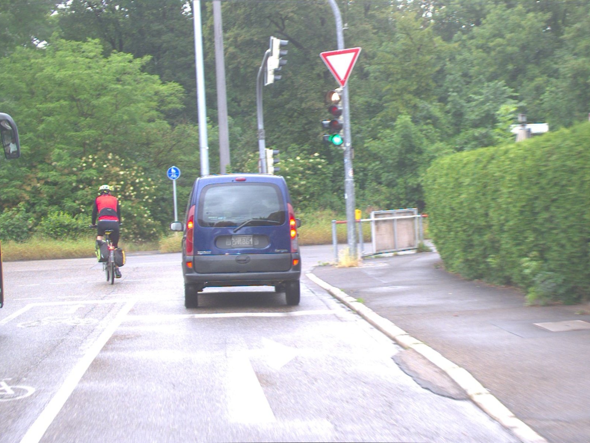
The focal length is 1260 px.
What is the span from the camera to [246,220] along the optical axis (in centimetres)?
1690

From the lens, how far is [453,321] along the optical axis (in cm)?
1419

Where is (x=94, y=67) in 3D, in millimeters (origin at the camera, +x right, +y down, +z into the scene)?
(-7362, -5602, 46468)

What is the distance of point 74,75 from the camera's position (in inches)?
1777

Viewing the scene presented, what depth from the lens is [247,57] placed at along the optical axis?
50.5 metres

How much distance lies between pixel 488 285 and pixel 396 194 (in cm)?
2895

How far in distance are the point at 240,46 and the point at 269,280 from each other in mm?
35035

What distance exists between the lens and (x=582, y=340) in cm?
1205

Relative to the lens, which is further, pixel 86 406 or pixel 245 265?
pixel 245 265

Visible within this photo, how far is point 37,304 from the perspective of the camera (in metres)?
18.7

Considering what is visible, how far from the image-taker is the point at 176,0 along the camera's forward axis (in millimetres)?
78664

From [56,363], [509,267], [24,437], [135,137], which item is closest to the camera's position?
[24,437]

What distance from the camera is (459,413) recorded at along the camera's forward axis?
8901 millimetres

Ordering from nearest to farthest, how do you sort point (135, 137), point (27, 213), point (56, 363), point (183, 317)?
1. point (56, 363)
2. point (183, 317)
3. point (27, 213)
4. point (135, 137)

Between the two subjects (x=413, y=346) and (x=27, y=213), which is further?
(x=27, y=213)

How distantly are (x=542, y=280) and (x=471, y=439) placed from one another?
25.1 ft

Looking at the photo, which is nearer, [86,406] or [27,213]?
[86,406]

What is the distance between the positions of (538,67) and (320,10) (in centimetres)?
1246

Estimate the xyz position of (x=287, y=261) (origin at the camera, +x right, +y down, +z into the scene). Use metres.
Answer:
(-0.09, 0.53, 16.78)

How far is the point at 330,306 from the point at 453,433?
901 cm

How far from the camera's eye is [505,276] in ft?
58.6

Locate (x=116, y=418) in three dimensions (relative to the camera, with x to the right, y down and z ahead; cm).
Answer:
(-123, 135, 877)

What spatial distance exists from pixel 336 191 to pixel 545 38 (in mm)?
12842
